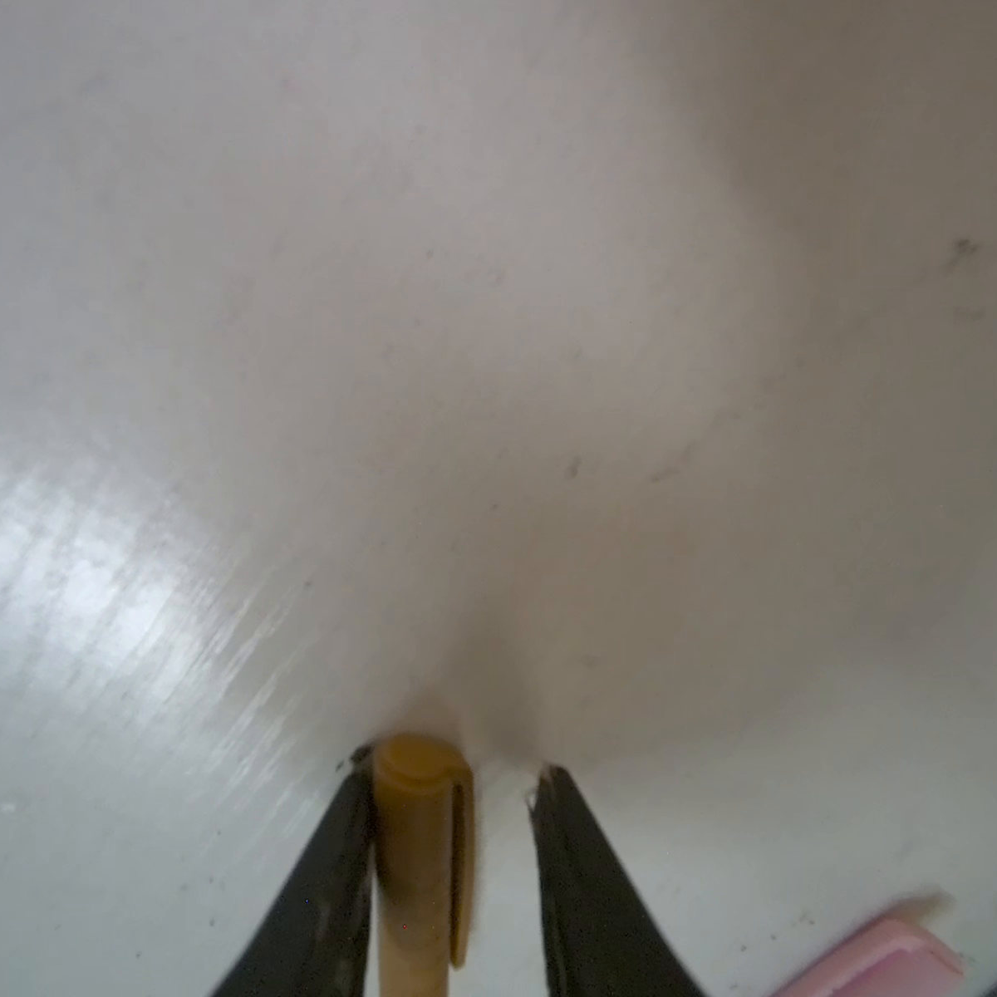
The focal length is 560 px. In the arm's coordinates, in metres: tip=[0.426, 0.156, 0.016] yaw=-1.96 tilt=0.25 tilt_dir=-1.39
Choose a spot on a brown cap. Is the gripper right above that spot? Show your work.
Brown cap: pixel (414, 845)
Where the gripper would land: (448, 802)
Offset right in the picture ≈ -0.007 m
Offset up in the picture ≈ 0.000 m
Picture right, in the arm's axes = (cos(yaw), sin(yaw)) = (cos(-1.96), sin(-1.96)) = (-0.379, -0.925)
Picture up, in the arm's axes = (-sin(yaw), cos(yaw)) = (0.925, -0.379)
Move = offset right × picture right + offset up × picture up = -0.007 × (-0.379, -0.925) + 0.000 × (0.925, -0.379) = (0.003, 0.006) m
Goal = tip + move = (0.426, 0.156) + (0.003, 0.006) = (0.429, 0.162) m
Distance to move = √(0.003² + 0.006²) = 0.007 m
Lined up (within 0.02 m)? 0.007 < 0.02, so yes
